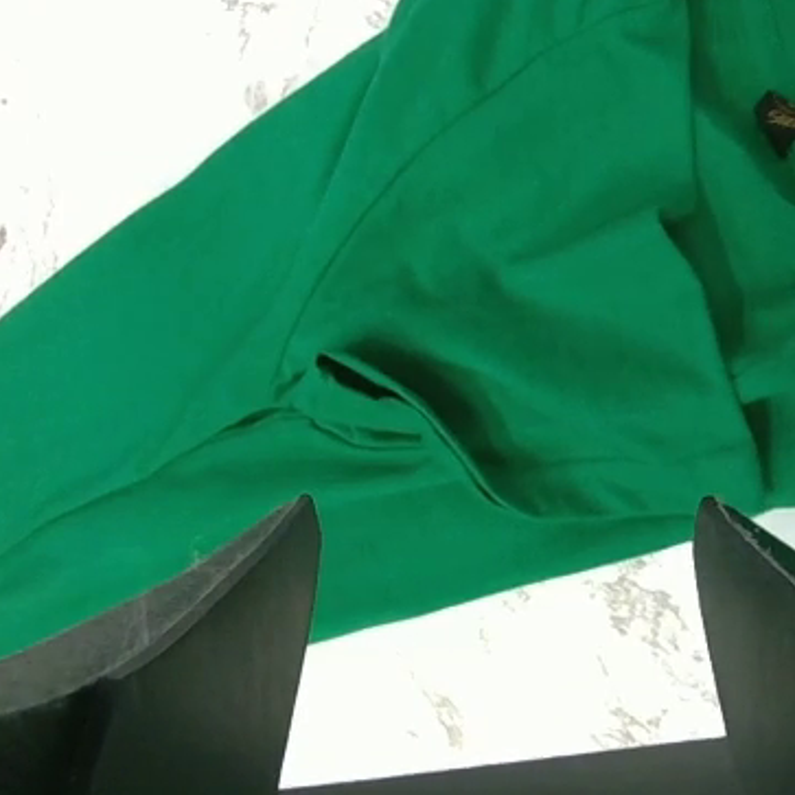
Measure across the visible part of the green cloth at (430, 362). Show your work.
Actual size ~ 20.1 cm
Edge pixels: (350, 56), (490, 592)
Apparent size = sqrt((490 - 350)**2 + (592 - 56)**2) = 554 px
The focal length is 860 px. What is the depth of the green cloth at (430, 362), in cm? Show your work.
Distance from the camera = focal length * actual size / apparent size = 860 * 20.1 / 554 = 31.2 cm
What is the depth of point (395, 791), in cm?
35.5
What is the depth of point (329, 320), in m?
0.313
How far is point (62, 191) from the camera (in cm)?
40.6
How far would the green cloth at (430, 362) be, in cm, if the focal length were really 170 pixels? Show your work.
Distance from the camera = focal length * actual size / apparent size = 170 * 20.1 / 554 = 6.2 cm
